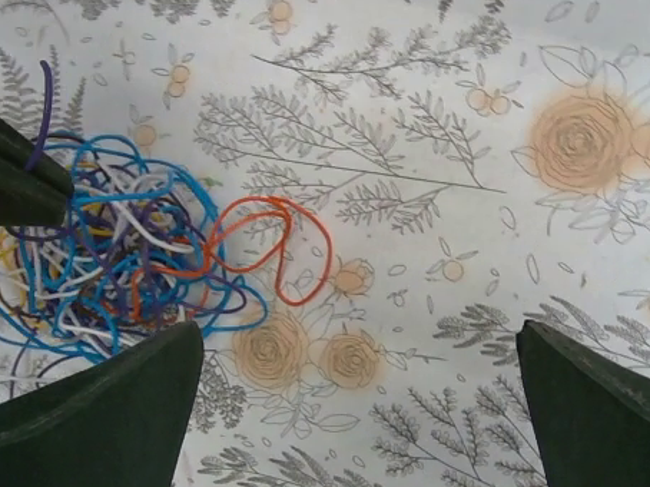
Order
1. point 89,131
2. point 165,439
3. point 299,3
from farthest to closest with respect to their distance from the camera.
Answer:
point 89,131 > point 299,3 > point 165,439

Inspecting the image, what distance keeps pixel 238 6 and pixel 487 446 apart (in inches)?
9.52

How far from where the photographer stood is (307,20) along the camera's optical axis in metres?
0.27

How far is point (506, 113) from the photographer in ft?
0.80

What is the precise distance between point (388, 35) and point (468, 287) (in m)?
0.12

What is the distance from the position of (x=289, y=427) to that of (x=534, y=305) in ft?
0.43

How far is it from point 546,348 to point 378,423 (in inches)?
5.97

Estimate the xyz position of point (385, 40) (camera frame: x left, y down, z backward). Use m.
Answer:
(-0.028, -0.093, -0.261)

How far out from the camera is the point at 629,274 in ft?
0.75

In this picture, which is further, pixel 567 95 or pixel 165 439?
pixel 567 95

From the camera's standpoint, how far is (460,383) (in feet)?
0.82

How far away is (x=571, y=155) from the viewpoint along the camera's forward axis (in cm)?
23.6

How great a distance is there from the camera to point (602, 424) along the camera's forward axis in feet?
0.31

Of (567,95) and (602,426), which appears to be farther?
(567,95)

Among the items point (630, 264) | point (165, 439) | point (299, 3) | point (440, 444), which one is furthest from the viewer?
point (299, 3)

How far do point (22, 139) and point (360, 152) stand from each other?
0.463 feet

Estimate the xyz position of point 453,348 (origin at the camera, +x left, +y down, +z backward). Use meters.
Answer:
(-0.058, 0.048, -0.251)

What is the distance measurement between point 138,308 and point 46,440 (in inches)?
8.33

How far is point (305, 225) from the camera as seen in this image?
0.896 ft

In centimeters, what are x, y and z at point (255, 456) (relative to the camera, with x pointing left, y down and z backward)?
(3.5, 10.7, -28.1)

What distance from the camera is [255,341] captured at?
11.07 inches

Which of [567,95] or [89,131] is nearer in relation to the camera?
[567,95]

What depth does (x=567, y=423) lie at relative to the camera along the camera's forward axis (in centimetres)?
11.1
